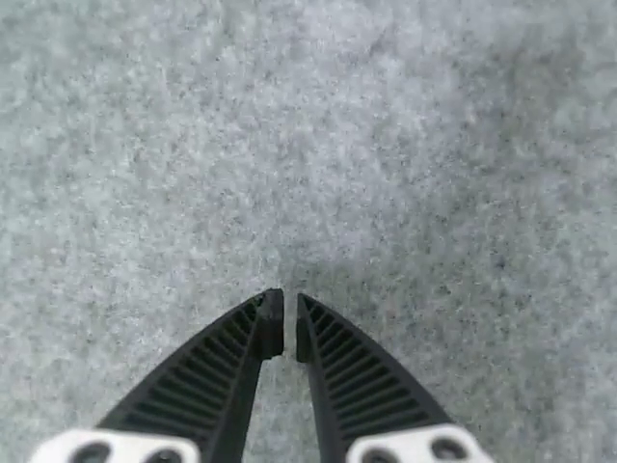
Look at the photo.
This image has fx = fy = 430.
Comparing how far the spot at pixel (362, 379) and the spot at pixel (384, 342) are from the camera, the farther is the spot at pixel (384, 342).
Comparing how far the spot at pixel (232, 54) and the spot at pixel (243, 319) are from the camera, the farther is the spot at pixel (232, 54).
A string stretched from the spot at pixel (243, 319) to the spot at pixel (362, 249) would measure 0.045m.
